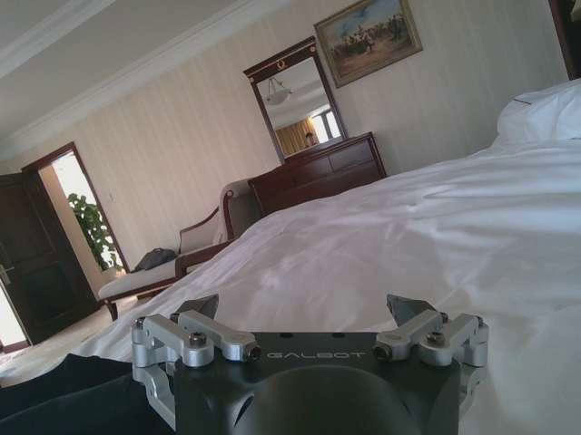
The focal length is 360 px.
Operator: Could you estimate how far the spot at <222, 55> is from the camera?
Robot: It's about 351.3 cm away.
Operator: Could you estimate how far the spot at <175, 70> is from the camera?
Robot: It's about 367.2 cm away.
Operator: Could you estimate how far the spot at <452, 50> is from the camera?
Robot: It's about 298.7 cm away.
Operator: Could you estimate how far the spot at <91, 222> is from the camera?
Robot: It's about 478.6 cm away.
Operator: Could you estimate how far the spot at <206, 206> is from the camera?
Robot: It's about 390.8 cm away.
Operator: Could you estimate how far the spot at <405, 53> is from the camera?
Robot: It's about 308.2 cm away.
